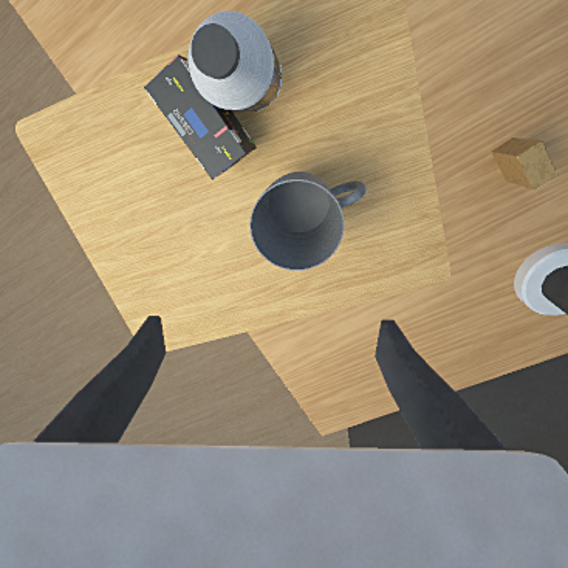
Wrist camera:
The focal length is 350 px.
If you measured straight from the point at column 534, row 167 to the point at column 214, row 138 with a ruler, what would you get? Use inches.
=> 12.3
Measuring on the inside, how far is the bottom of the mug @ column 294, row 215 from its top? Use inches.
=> 4.0
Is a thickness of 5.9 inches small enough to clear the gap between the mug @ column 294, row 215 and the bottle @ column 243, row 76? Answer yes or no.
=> No
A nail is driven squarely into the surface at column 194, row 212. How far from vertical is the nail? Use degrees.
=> 0
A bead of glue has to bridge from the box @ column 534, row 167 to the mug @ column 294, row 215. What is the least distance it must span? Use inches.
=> 5.7
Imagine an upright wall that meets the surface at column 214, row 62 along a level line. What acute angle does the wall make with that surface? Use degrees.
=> 90
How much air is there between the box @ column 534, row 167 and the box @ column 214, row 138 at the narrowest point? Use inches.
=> 10.2
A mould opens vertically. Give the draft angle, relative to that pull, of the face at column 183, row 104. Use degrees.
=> 90
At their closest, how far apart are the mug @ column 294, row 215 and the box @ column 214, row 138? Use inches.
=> 1.5
